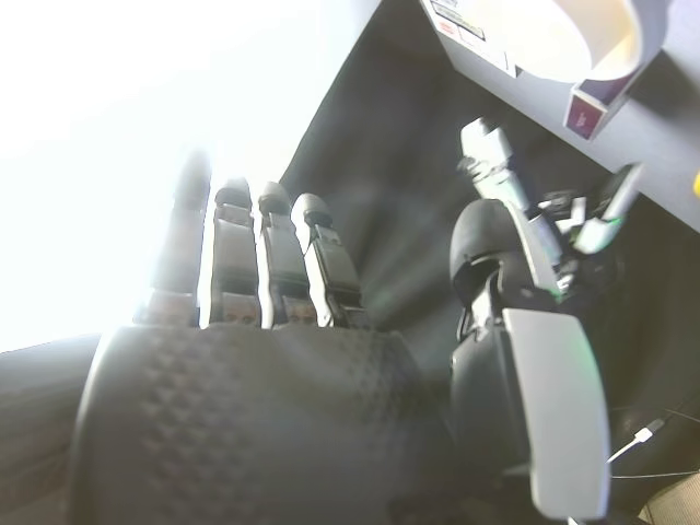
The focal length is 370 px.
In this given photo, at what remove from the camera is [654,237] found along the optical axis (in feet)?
1.957

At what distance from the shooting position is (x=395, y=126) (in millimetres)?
890

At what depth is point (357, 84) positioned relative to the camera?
884 millimetres

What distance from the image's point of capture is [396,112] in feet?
2.889

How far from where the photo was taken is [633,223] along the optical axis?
1.979ft

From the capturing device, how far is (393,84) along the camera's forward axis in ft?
2.842

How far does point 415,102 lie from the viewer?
33.99 inches

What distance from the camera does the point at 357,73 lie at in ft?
2.879
